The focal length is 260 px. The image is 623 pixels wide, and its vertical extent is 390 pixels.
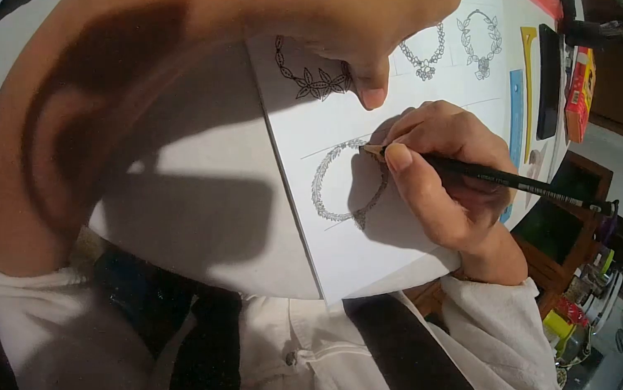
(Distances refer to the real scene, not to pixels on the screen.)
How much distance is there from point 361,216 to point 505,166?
0.354 feet

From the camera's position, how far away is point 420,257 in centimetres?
23.1

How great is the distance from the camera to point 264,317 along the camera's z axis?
242 mm

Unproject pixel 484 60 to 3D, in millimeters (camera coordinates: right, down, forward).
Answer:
(150, -113, 160)

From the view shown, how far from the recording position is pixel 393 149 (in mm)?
133

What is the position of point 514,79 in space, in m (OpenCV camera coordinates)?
(0.216, -0.118, 0.186)

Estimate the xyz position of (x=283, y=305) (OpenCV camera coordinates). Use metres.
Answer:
(-0.031, 0.124, 0.266)

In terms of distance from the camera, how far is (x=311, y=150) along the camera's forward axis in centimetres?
14.9

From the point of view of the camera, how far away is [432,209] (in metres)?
0.127

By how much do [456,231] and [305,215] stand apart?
0.312 feet

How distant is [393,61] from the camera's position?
0.467 feet

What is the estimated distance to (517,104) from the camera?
0.201 meters

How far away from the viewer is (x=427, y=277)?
256mm

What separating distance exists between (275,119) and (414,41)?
110mm

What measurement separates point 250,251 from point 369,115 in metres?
0.119

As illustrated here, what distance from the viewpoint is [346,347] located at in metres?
0.205
